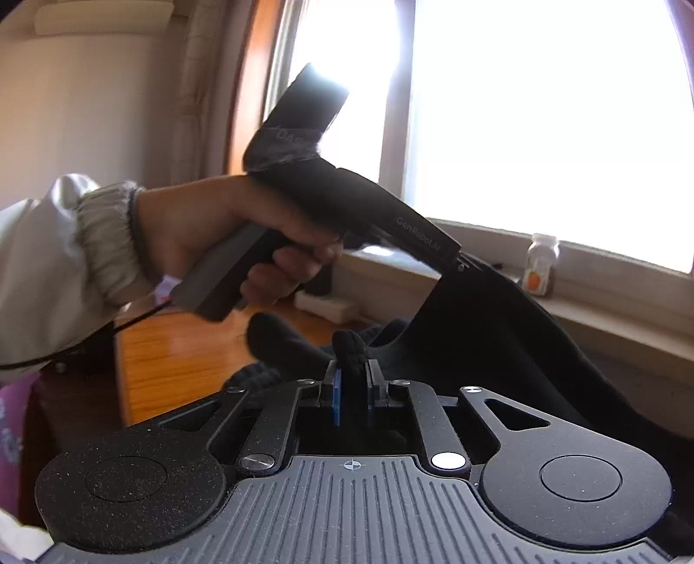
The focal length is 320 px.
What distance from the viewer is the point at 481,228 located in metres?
0.492

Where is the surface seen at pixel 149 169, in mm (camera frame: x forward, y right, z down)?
(1308, -1034, -634)

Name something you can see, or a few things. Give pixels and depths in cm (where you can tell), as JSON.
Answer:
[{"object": "wooden table", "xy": [174, 347], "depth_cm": 42.0}, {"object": "black knitted garment", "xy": [499, 330]}]

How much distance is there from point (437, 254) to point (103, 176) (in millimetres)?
1727

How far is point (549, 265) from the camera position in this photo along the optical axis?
409mm

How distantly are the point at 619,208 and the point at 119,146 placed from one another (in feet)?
6.198

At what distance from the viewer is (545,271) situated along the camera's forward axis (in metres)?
0.408

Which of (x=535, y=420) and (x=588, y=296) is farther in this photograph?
(x=588, y=296)

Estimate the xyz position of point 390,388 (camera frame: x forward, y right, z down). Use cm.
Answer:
(9.5, 1.1, 2.8)

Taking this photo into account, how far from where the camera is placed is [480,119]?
0.499m

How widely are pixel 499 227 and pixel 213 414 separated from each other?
52.5cm

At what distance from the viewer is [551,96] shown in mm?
389

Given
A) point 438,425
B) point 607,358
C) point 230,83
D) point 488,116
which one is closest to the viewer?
point 438,425

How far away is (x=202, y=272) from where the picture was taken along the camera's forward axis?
0.212 metres

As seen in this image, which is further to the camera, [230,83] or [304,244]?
[230,83]

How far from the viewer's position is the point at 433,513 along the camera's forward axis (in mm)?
42

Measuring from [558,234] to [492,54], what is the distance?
376mm

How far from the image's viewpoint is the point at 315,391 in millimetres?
94
